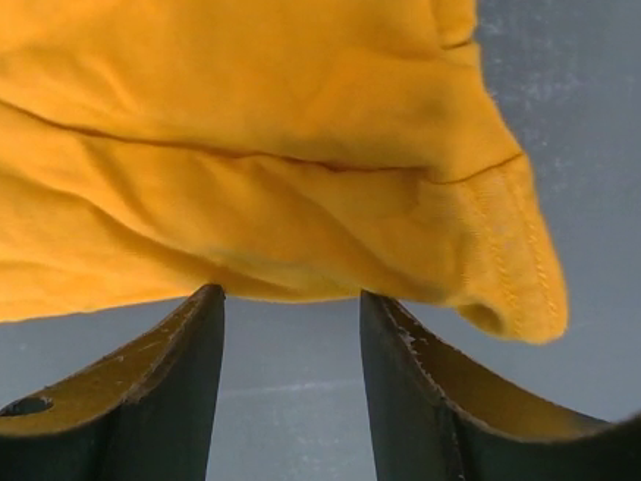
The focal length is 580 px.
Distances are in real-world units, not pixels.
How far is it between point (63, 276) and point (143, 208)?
0.03 m

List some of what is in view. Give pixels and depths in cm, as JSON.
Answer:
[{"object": "hem", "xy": [276, 258], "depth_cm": 13.5}]

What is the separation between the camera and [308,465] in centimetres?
20.4

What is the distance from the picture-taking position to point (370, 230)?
129mm

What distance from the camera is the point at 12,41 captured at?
126mm

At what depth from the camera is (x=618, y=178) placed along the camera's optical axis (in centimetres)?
15.1

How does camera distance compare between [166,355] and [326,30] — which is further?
[326,30]

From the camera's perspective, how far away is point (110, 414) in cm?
6.9

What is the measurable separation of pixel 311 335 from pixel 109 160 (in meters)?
0.08

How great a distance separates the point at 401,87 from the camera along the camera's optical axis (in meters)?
0.12

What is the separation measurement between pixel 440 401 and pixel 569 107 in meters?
0.10

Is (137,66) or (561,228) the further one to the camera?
(561,228)

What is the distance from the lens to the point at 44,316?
0.16 meters

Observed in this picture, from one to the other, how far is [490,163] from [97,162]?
0.294ft

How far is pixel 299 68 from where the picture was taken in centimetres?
12.1

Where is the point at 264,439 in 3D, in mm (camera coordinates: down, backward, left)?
(68, -198, 19)

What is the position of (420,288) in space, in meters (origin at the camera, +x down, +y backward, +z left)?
(0.010, -0.129, -0.022)

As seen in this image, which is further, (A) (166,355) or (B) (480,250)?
(B) (480,250)
